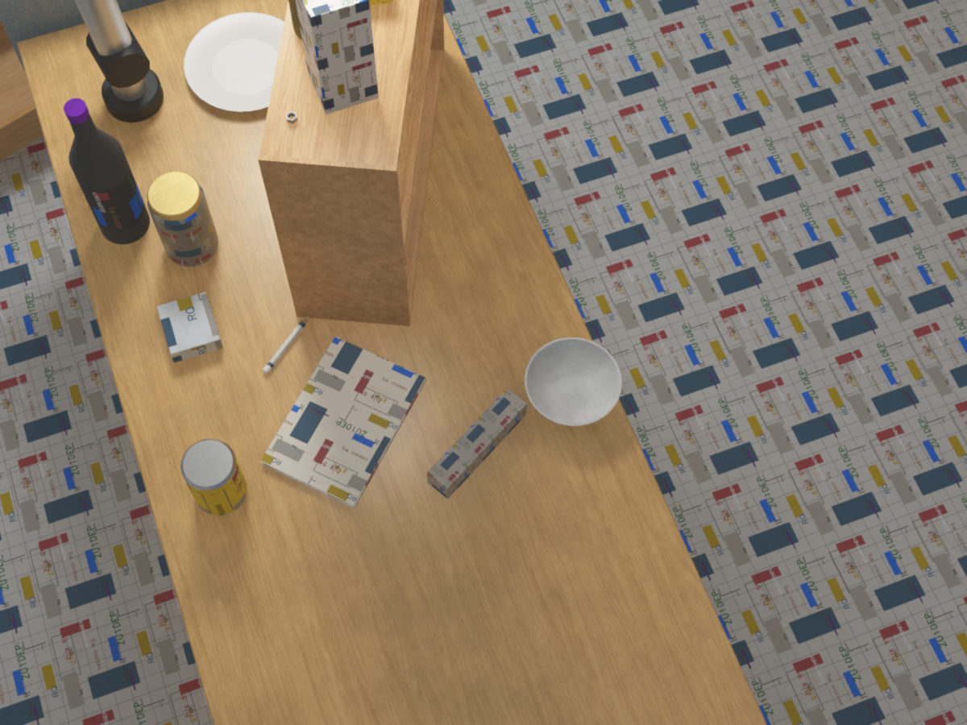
How much distance separates the camera from the plate at column 234, row 60? In m, please. No need to be exact. Just the number.

2.3

What's the camera depth reading for the bowl at column 573, row 381? In m, please. No need to be exact. Just the number.

2.0

Estimate, in the real 3D scene, the distance from the bowl at column 573, row 381 to the box at column 477, row 443. In m, please. No need to be exact. Just the number.

0.2

Need to know the nearer one: the pencil at column 284, row 345 or the spot at column 585, row 312.

pencil at column 284, row 345

I'd like the distance from the camera to the box at column 477, row 443. In m, please. No need to be exact. Just the number.

1.9

How far away does the spot at column 529, row 275 sit from the point where this was shot? In m, please. No need to be exact. Just the number.

2.1

What is the direct line distance between the pencil at column 284, row 345 and the plate at column 234, row 60? In m, please. No need to be exact. Just the number.

0.5

